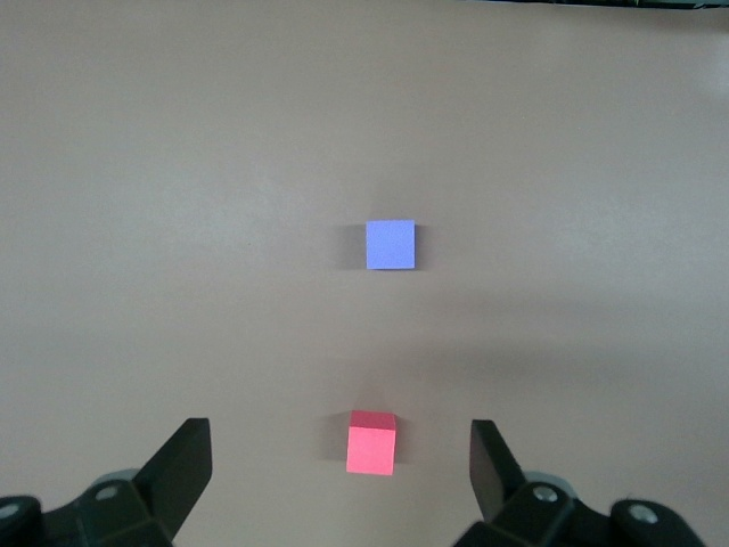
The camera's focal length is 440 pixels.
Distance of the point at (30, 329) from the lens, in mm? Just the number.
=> 623
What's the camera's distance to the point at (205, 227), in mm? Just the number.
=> 614
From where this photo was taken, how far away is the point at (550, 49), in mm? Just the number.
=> 597
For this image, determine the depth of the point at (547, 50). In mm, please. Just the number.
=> 597
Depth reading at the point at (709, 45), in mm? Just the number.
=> 595
